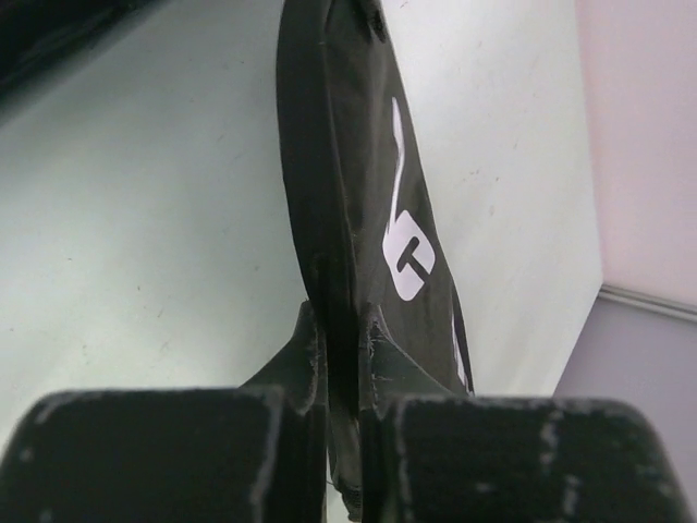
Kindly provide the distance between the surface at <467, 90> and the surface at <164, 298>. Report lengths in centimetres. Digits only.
32.1
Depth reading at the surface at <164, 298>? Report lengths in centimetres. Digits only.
23.6
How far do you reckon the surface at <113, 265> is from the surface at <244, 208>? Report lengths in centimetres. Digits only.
7.9
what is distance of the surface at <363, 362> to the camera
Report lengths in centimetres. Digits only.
9.4
